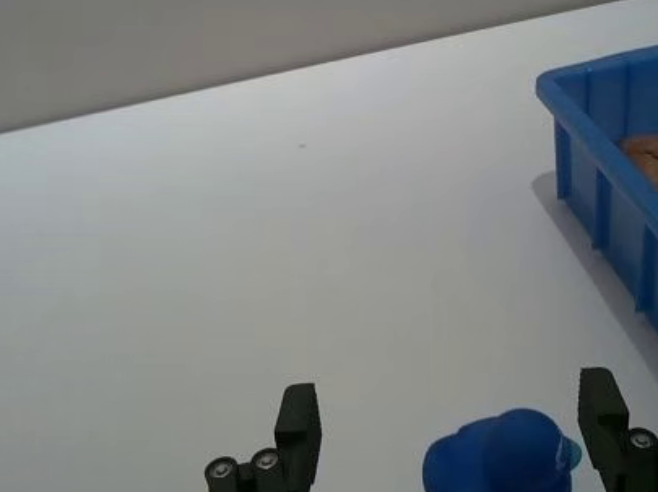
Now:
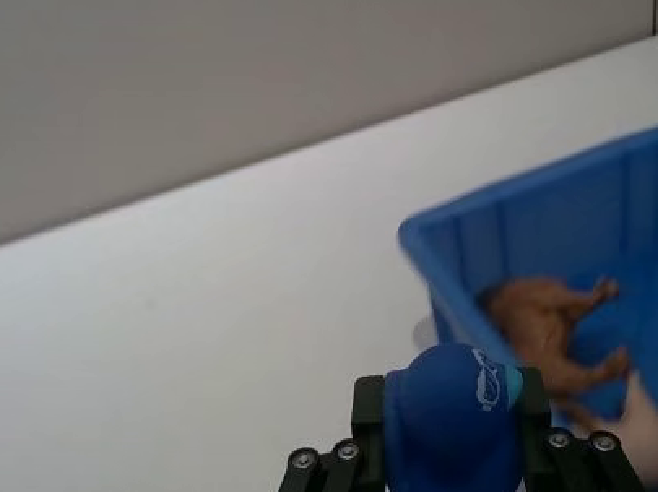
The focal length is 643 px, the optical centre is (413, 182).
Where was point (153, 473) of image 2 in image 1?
[311, 256]
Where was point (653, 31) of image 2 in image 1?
out of view
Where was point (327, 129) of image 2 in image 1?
[459, 22]
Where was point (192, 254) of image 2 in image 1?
[338, 110]
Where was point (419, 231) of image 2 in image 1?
[555, 81]
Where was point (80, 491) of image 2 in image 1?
[253, 262]
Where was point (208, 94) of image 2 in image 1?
out of view
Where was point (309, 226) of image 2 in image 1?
[441, 97]
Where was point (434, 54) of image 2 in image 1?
out of view
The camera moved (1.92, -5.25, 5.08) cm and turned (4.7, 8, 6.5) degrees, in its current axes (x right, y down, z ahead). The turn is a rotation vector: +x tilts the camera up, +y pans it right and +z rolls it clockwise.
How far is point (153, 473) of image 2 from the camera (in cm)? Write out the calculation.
In image 1: (311, 256)
Lens distortion: small
Corrected for the turn = (311, 256) rotated by (-4.7, -8, -6.5) degrees = (227, 330)
Parallax in y = 330 - 473 = -143 px
Pixels from centre = 330 - 182 = 148 px
Depth = (focal length * move down - pixels from centre * move ahead) / parallax = (643 * (-5.25) - 148 * 5.08) / (-143) = (-3375.75 - 751.84) / (-143) = -4127.59 / (-143) = 28.9 cm
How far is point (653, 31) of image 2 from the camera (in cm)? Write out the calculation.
In image 1: out of view, so can't triangulate
Estimated depth: about 64.4 cm
